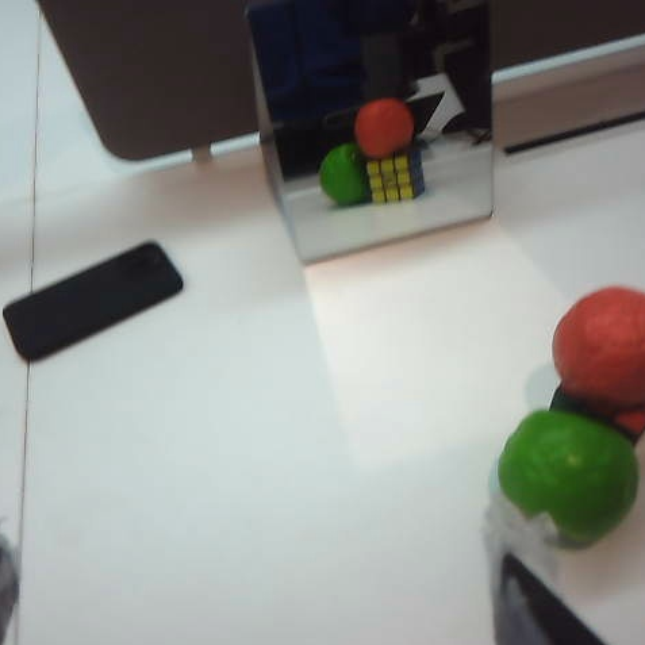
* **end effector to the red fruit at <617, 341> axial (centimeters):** 24.1
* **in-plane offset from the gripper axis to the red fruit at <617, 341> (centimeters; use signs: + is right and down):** [18.4, 9.9]
